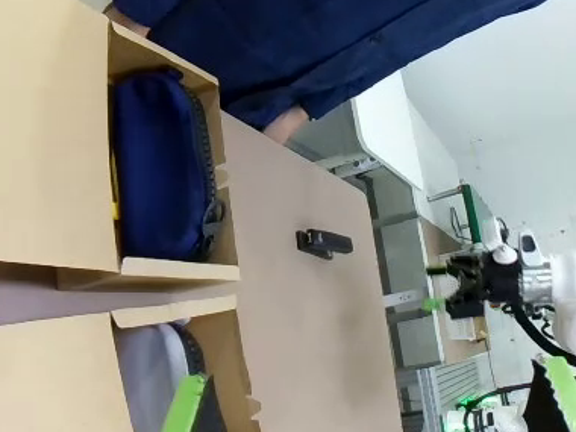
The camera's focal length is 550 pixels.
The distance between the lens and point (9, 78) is 15 inches.
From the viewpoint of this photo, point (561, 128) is 131 inches away.
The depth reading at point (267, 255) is 32 inches.
